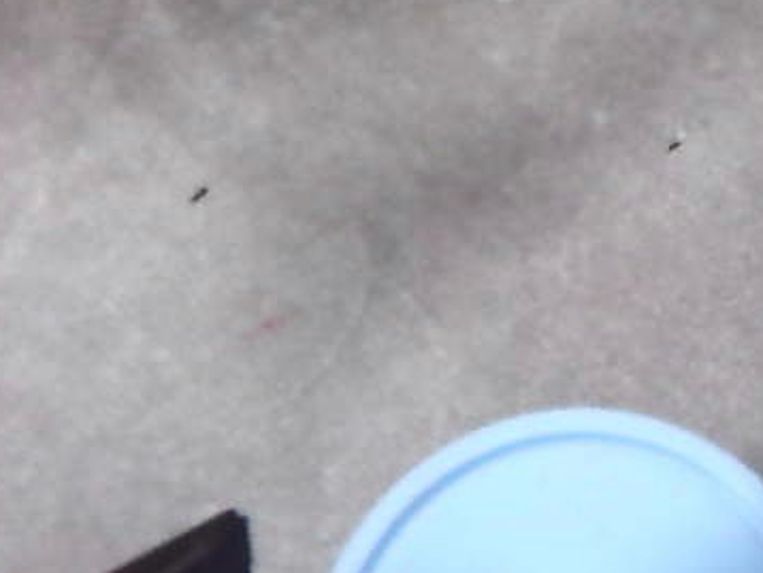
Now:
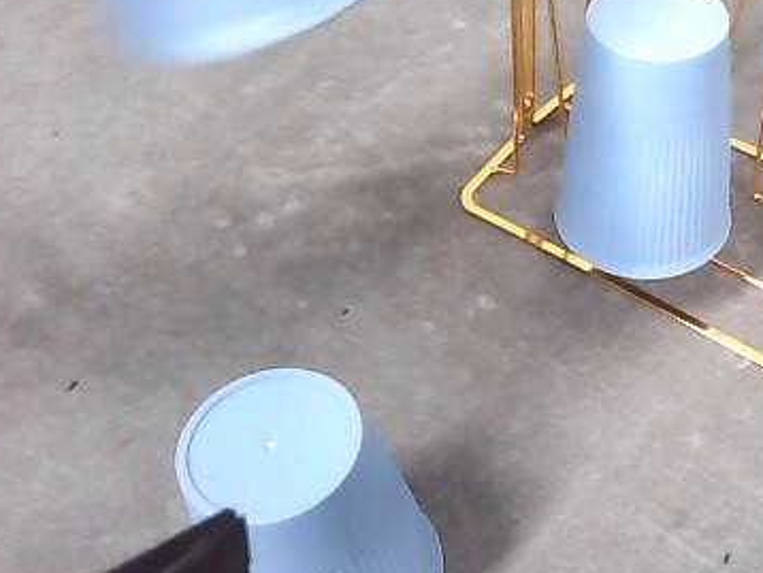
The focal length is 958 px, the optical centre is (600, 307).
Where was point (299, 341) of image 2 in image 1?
[588, 188]
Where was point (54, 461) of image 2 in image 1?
[149, 334]
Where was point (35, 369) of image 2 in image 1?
[143, 151]
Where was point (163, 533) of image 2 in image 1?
[309, 526]
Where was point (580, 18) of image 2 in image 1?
out of view
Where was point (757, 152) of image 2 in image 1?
out of view
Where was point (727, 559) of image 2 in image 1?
out of view
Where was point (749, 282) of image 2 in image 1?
out of view
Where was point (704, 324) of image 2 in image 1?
out of view
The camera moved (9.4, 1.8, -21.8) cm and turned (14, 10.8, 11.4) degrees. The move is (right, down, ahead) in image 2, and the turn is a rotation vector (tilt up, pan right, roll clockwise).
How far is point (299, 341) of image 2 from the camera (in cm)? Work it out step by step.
Match in image 1: (588, 188)
Lens distortion: small
Corrected for the turn = (588, 188) rotated by (-14, -10.8, -11.4) degrees = (405, 446)
Disparity in x = 405 - 299 = 106 px
Pixels from centre = 405 - 600 = -195 px
Depth = (focal length * move right - pixels from centre * move ahead) / disparity = (958 * 9.4 - (-195) * (-21.8)) / 106 = (9005.2 - 4251) / 106 = 4754.2 / 106 = 44.9 cm
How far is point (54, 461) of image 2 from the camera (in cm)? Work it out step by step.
Match in image 1: (149, 334)
Lens distortion: small
Corrected for the turn = (149, 334) rotated by (-14, -10.8, -11.4) degrees = (-86, 719)
Disparity in y = 719 - 461 = 258 px
Pixels from centre = 719 - 307 = 412 px
Depth = (focal length * move down - pixels from centre * move ahead) / disparity = (958 * 1.8 - 412 * (-21.8)) / 258 = (1724.4 - (-8981.6)) / 258 = 10706 / 258 = 41.5 cm
